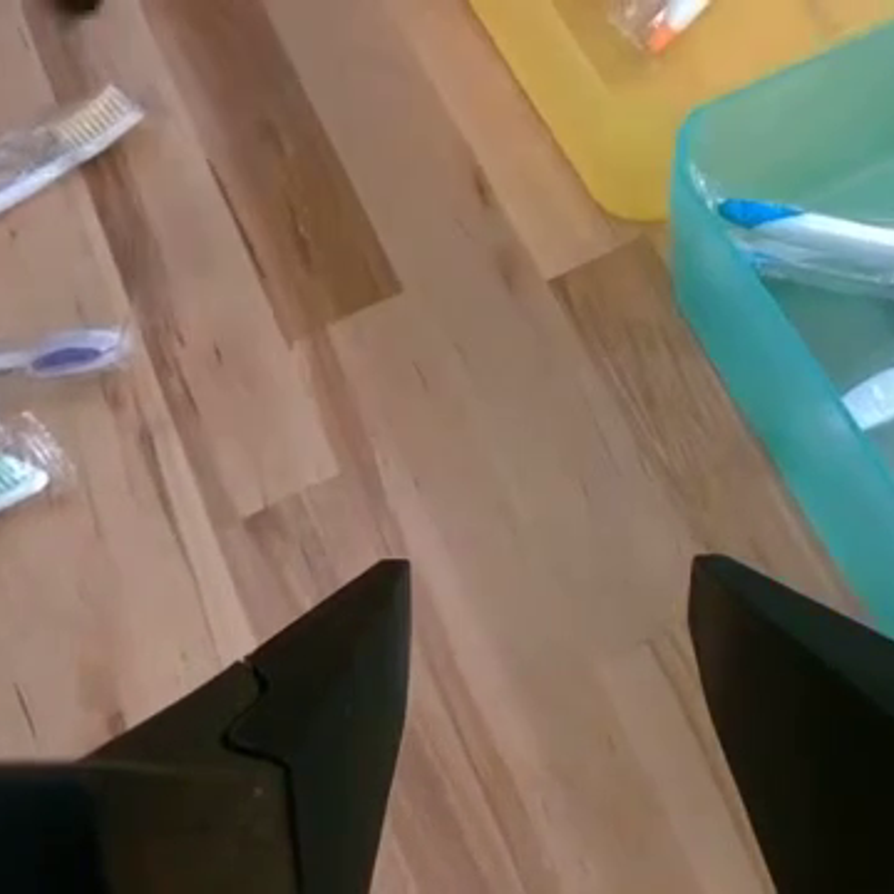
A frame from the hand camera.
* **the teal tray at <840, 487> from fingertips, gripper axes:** Right 3 in; down 1 in; forward 4 in
